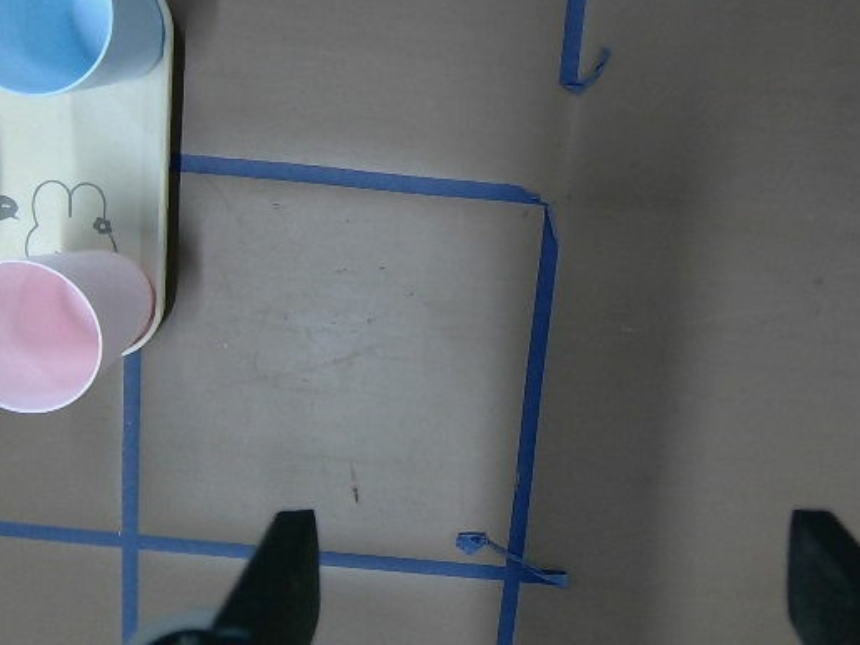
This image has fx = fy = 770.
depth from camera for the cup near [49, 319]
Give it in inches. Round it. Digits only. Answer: 17
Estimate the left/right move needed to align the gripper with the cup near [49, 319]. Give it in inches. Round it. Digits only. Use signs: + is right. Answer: -11
